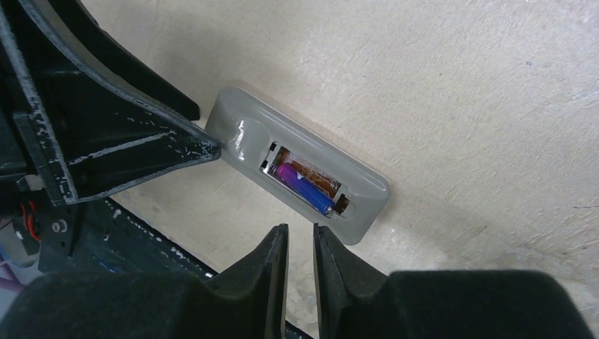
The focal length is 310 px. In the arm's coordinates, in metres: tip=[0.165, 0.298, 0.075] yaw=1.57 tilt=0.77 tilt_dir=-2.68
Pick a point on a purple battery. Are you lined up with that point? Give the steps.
Purple battery: pixel (292, 178)
Going straight down, the gripper lands at: (325, 210)
Offset right in the picture ≈ -0.024 m
Offset up in the picture ≈ 0.017 m
Picture right, in the arm's axes = (cos(yaw), sin(yaw)) = (cos(1.57), sin(1.57)) = (0.001, 1.000)
Picture up, in the arm's axes = (-sin(yaw), cos(yaw)) = (-1.000, 0.001)
Move = offset right × picture right + offset up × picture up = -0.024 × (0.001, 1.000) + 0.017 × (-1.000, 0.001) = (-0.017, -0.024) m
New position = tip + move = (0.165, 0.298) + (-0.017, -0.024) = (0.148, 0.274) m
Length of the move = √((-0.017)² + (-0.024)²) = 0.029 m
Lined up (within 0.02 m)? 0.029 ≥ 0.02, so no
